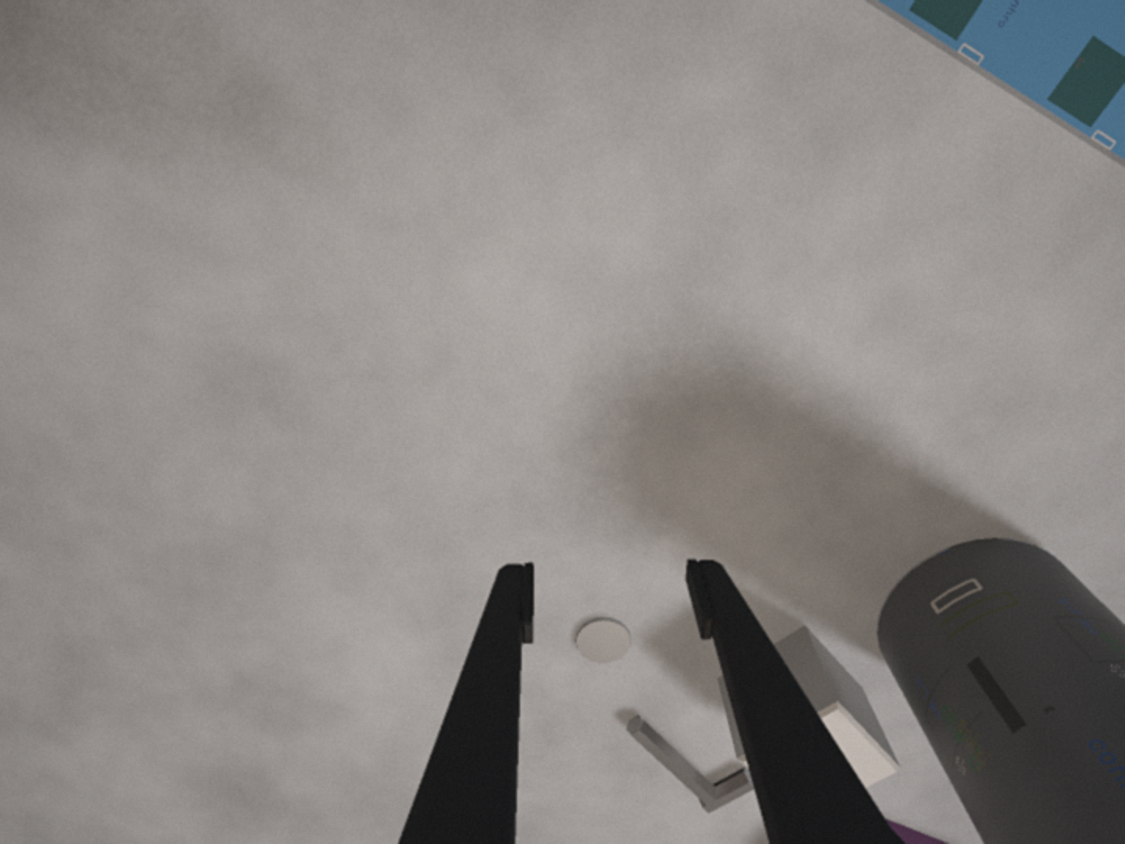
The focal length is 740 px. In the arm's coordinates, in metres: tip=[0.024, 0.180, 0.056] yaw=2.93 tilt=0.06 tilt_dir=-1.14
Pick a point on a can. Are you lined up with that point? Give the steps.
Can: pixel (1014, 690)
Going straight down, the gripper lands at: (593, 362)
Error right in the image ≈ 0.108 m
Error up in the image ≈ -0.070 m
Image right, in the arm's axes = (cos(yaw), sin(yaw)) = (cos(2.93), sin(2.93)) = (-0.978, 0.210)
Image up, in the arm's axes = (-sin(yaw), cos(yaw)) = (-0.210, -0.978)
Move = error right × image right + error up × image up = 0.108 × (-0.978, 0.210) + (-0.070) × (-0.210, -0.978) = (-0.091, 0.091) m
New position = tip + move = (0.024, 0.180) + (-0.091, 0.091) = (-0.067, 0.271) m
Distance to move = √((-0.091)² + 0.091²) = 0.129 m
Lined up (within 0.02 m)? 0.129 ≥ 0.02, so no
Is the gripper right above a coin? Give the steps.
Coin: pixel (603, 640)
Going straight down, the gripper lands at: (593, 362)
Error right in the image ≈ 0.004 m
Error up in the image ≈ -0.104 m
Image right, in the arm's axes = (cos(yaw), sin(yaw)) = (cos(2.93), sin(2.93)) = (-0.978, 0.210)
Image up, in the arm's axes = (-sin(yaw), cos(yaw)) = (-0.210, -0.978)
Move = error right × image right + error up × image up = 0.004 × (-0.978, 0.210) + (-0.104) × (-0.210, -0.978) = (0.018, 0.103) m
New position = tip + move = (0.024, 0.180) + (0.018, 0.103) = (0.042, 0.283) m
Distance to move = √(0.018² + 0.103²) = 0.105 m
Lined up (within 0.02 m)? 0.105 ≥ 0.02, so no
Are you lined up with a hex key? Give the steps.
Hex key: pixel (688, 771)
Going straight down, the gripper lands at: (593, 362)
Error right in the image ≈ 0.036 m
Error up in the image ≈ -0.165 m
Image right, in the arm's axes = (cos(yaw), sin(yaw)) = (cos(2.93), sin(2.93)) = (-0.978, 0.210)
Image up, in the arm's axes = (-sin(yaw), cos(yaw)) = (-0.210, -0.978)
Move = error right × image right + error up × image up = 0.036 × (-0.978, 0.210) + (-0.165) × (-0.210, -0.978) = (-0.001, 0.169) m
New position = tip + move = (0.024, 0.180) + (-0.001, 0.169) = (0.023, 0.349) m
Distance to move = √((-0.001)² + 0.169²) = 0.169 m
Lined up (within 0.02 m)? 0.169 ≥ 0.02, so no
